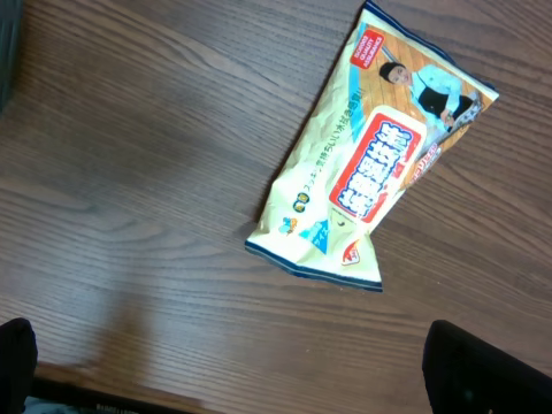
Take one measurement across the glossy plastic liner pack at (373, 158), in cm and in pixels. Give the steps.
True span: about 22.6 cm
Edge pixels: (310, 278), (433, 46)
Span in the image = sqrt((433 - 310)^2 + (278 - 46)^2) = 263 px
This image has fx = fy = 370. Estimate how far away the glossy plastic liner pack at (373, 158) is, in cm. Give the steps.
Depth = focal length * true span / span in the image = 370 * 22.6 / 263 = 31.8 cm
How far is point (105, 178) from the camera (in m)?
0.326
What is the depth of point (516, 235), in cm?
40.4
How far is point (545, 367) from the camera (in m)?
0.477
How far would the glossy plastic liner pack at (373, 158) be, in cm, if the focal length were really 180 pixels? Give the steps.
Depth = focal length * true span / span in the image = 180 * 22.6 / 263 = 15.5 cm
